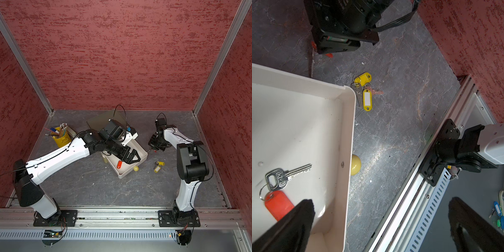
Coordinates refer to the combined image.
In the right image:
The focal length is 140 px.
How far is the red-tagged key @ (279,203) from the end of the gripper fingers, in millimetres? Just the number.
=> 161
